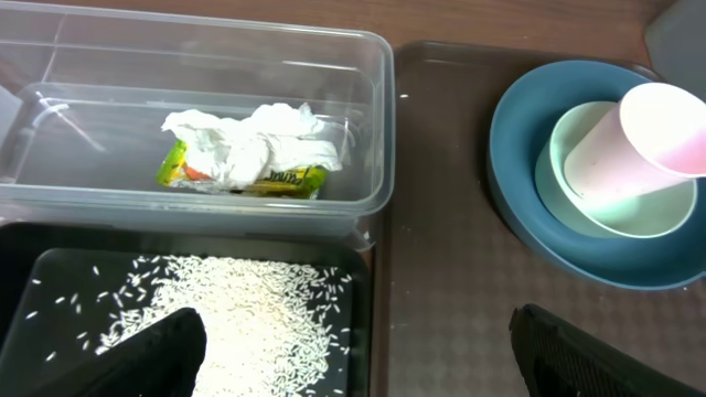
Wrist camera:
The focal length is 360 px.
1. State whether the yellow-green wrapper located at (280, 181) appears left or right of the gripper.
left
2. From the jaws, how far left or right is the crumpled white napkin located at (254, 139) in centimeters? Roughly is fine.
left: 8 cm
3. What's the camera's distance to the crumpled white napkin located at (254, 139) in centimeters? Roughly is fine.
28 cm
4. Estimate depth: the yellow-green wrapper located at (280, 181). Answer in centimeters. Roughly is fine.
28 cm
